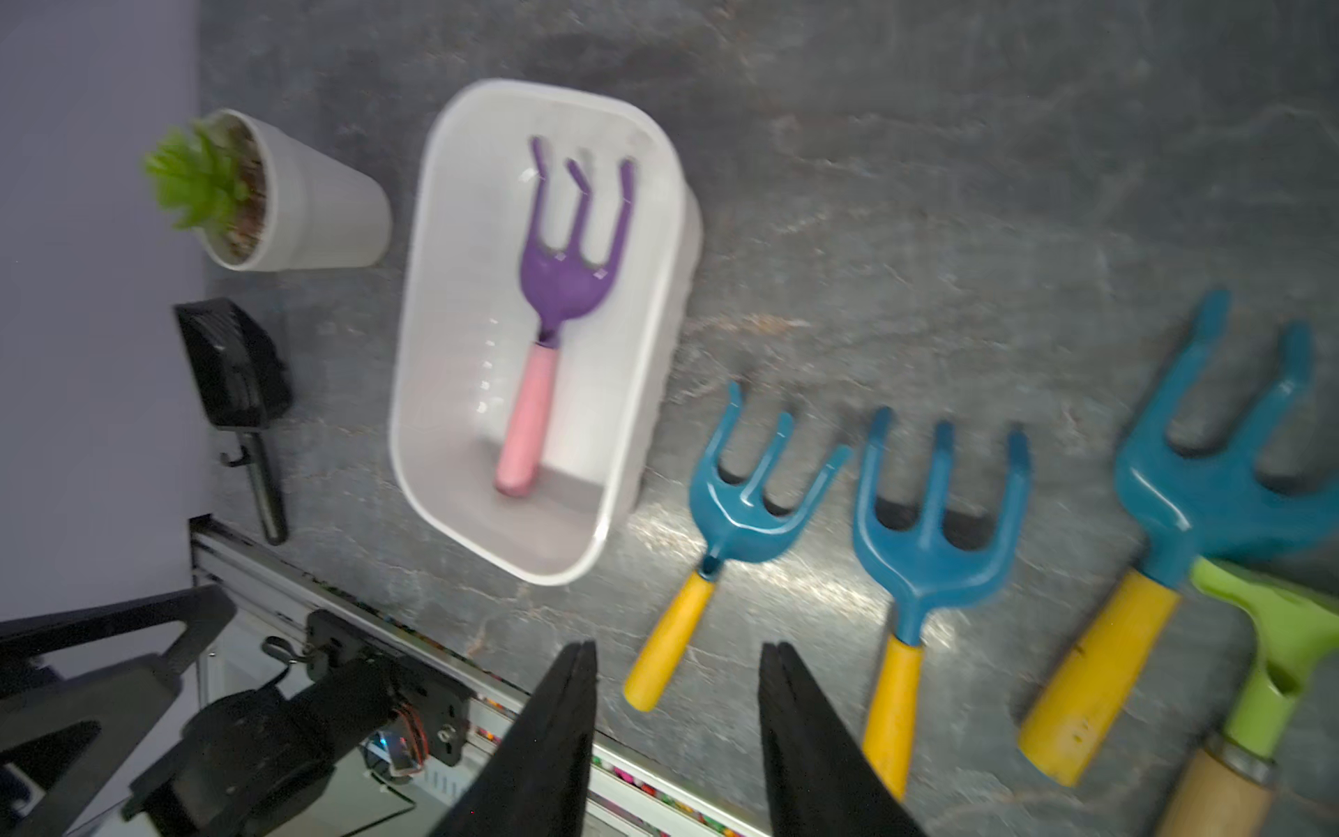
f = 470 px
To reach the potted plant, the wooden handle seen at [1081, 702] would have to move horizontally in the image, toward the left.
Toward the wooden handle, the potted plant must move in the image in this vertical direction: down.
